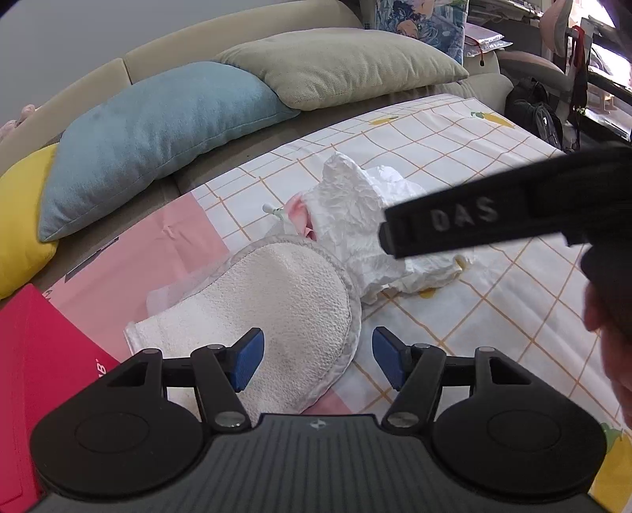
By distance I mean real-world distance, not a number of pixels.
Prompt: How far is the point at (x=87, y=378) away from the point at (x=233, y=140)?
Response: 0.395m.

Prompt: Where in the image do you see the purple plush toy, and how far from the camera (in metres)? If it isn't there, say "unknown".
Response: unknown

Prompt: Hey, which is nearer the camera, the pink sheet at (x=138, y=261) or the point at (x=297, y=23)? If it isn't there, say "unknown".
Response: The pink sheet at (x=138, y=261).

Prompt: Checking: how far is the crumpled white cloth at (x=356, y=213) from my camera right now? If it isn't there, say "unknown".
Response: 0.198m.

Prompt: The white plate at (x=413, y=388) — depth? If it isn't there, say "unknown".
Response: unknown

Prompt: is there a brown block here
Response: No.

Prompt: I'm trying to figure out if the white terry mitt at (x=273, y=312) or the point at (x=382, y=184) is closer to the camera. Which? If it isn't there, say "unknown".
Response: The white terry mitt at (x=273, y=312).

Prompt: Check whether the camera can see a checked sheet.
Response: Yes.

